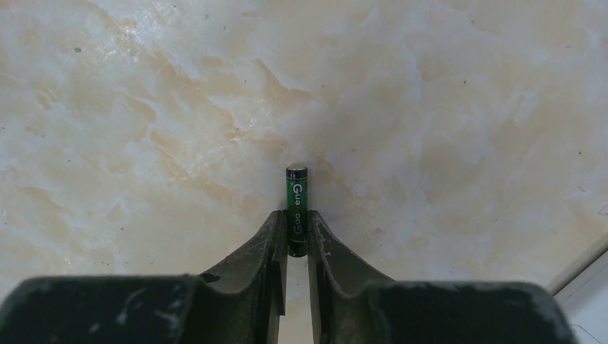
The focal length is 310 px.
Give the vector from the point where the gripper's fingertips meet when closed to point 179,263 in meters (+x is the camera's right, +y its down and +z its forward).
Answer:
(-0.060, 0.026, 0.010)

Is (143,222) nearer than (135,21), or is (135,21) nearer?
(135,21)

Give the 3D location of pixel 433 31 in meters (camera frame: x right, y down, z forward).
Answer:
(0.055, -0.060, 0.130)

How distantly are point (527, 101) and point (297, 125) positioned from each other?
10.3 centimetres

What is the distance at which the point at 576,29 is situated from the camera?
12.9 centimetres

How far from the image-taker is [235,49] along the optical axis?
13.3 cm

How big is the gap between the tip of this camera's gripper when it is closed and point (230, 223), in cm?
3.3

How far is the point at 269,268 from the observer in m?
0.081

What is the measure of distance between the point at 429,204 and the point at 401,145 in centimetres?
3.3

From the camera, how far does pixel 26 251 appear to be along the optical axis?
159 mm

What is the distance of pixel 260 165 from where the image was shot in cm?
14.6

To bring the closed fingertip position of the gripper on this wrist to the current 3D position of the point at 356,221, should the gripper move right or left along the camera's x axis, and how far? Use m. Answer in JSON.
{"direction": "right", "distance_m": 0.030}

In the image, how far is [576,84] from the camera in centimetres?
13.5

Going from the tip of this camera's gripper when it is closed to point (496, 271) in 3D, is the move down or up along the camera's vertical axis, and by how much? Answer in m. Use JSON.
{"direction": "down", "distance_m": 0.030}

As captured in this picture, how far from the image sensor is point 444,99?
5.40 inches

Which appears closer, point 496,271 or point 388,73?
point 388,73

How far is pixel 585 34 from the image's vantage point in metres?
0.130

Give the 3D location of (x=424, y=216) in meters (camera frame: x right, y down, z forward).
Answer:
(0.059, 0.020, 0.151)

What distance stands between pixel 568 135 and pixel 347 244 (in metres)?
0.114

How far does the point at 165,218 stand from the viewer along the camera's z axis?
15.3 cm

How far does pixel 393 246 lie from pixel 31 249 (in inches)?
7.32

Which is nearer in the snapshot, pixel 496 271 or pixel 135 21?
pixel 135 21

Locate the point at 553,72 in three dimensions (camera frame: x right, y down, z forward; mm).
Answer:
(109, -45, 134)

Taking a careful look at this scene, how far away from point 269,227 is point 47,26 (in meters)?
0.129

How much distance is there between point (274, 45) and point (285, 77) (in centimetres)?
1.4
